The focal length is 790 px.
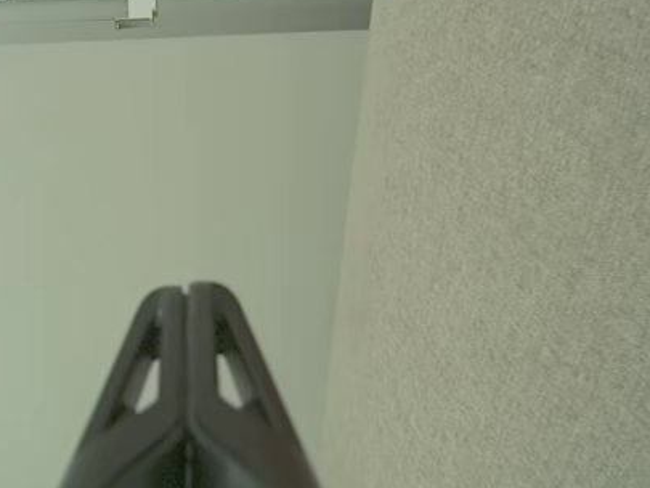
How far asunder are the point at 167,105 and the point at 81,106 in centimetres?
8.1

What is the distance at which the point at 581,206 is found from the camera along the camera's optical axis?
239mm

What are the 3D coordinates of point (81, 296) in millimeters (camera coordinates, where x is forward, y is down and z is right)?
(815, 55, -256)

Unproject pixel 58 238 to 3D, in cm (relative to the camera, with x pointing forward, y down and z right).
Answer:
(77.4, -0.6, -26.7)

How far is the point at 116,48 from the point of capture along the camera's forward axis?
2.281 ft

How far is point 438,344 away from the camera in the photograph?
339 millimetres

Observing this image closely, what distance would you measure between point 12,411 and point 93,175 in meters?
0.318

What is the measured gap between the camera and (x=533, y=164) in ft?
0.861

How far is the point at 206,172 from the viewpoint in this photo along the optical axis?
779 millimetres

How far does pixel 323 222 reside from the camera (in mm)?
839

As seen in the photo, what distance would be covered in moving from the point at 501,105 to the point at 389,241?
0.416 ft

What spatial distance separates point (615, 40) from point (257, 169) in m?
0.585

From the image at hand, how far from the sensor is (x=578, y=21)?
23.6 cm

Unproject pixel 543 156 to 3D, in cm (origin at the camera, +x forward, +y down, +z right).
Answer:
(25.7, -2.6, 6.4)

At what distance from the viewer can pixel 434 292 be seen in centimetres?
34.0

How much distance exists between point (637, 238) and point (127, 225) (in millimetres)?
632

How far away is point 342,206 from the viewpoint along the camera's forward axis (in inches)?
32.80

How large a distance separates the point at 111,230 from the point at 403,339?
1.565ft
